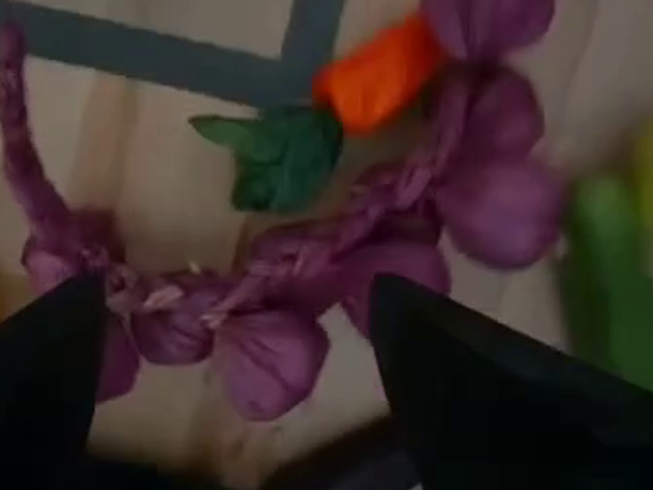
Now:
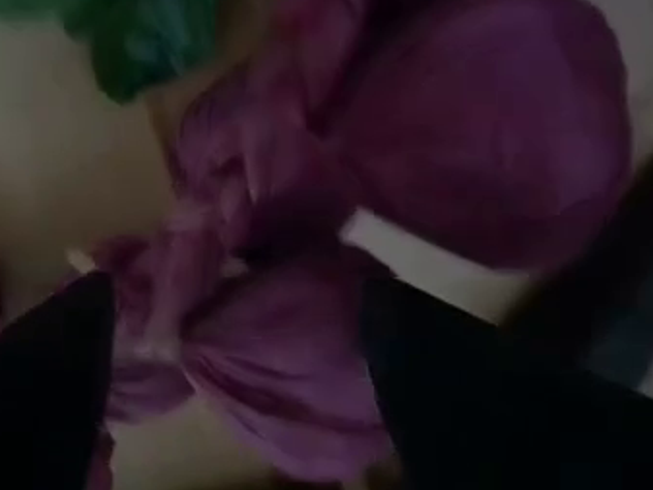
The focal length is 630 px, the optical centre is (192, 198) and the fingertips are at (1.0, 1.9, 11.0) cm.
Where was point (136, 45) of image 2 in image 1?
[258, 187]
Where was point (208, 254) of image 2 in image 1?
[260, 288]
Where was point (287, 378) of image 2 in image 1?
[271, 352]
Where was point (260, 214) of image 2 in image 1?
[293, 282]
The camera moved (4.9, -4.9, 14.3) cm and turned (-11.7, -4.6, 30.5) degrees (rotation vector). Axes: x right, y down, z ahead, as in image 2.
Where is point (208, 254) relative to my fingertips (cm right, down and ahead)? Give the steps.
In image 1: (260, 288)
Lens distortion: small
Without the rotation = (260, 288) rotated by (11.7, 4.6, -30.5) degrees = (312, 104)
Parallax in y = 104 - 254 = -150 px
Pixels from centre = 104 - 198 = -94 px
Depth = (focal length * move down - pixels from centre * move ahead) / parallax = (630 * (-4.9) - (-94) * 14.3) / (-150) = (-3087 - (-1344.2)) / (-150) = -1742.8 / (-150) = 11.6 cm
Right of the camera = (x - centre x) * depth / focal length = (208 - 192) * 11.6 / 630 = 0.3 cm
Down from the camera = (y - centre y) * depth / focal length = (254 - 198) * 11.6 / 630 = 1.0 cm
Offset = (right, down, depth) - fingertips = (0.3, 1.0, 11.6) - (1.0, 1.9, 11.0) = (-0.7, -0.9, 0.6) cm
If I closed now, would that point be between the fingertips? maybe
